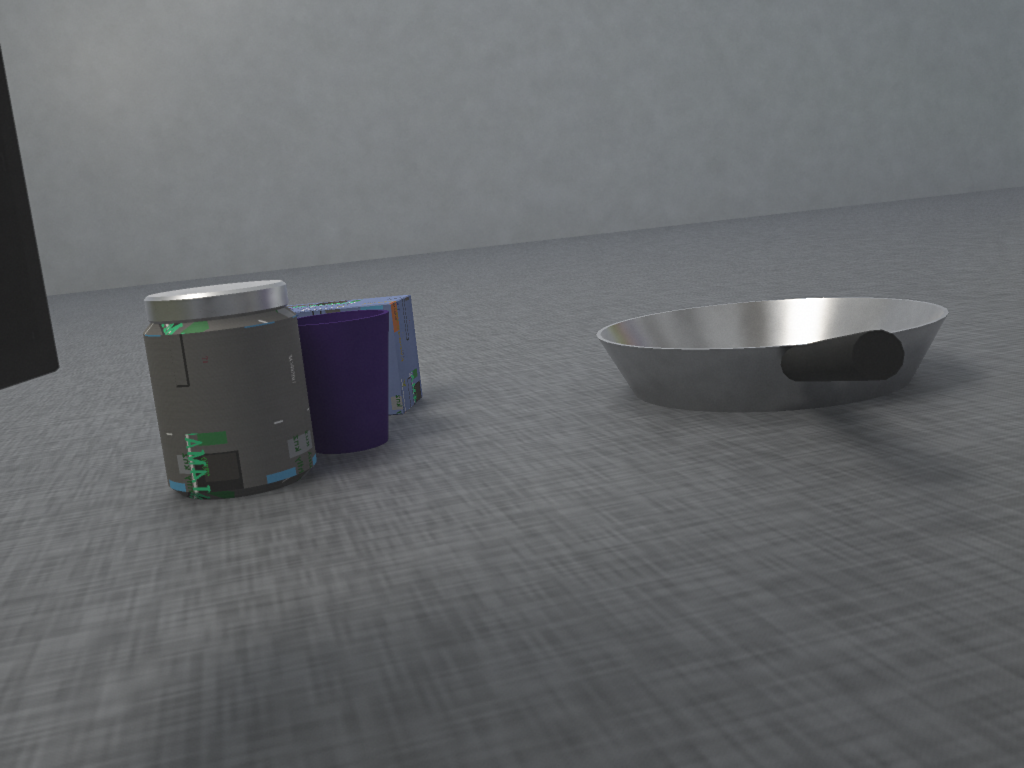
Work out which of the spot at pixel (944,653) and the cup at (347,378) is closer to the camera.
the spot at pixel (944,653)
is the spot at pixel (830,394) closer than 110 cm to the camera
yes
how far apart the spot at pixel (457,170) and the jar at (229,389)
320.6 cm
Determine whether the pan at (774,366) is positioned at a distance of less than 94 cm from the camera.
yes
